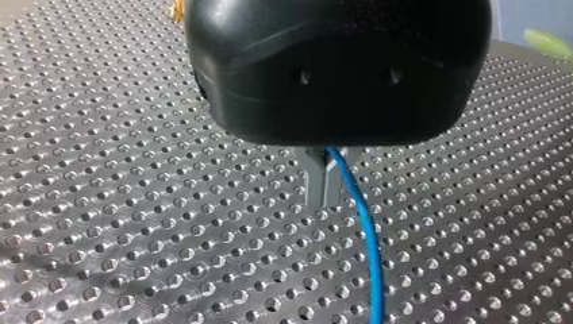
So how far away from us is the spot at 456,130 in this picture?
roughly 424 mm

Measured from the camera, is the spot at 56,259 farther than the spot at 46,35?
no

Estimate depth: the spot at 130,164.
roughly 310 mm

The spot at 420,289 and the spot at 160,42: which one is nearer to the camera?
the spot at 420,289

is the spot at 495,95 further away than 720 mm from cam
no

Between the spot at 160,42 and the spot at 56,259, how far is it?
roughly 285 mm

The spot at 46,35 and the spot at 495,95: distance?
roughly 504 mm

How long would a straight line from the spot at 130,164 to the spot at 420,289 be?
roughly 226 mm

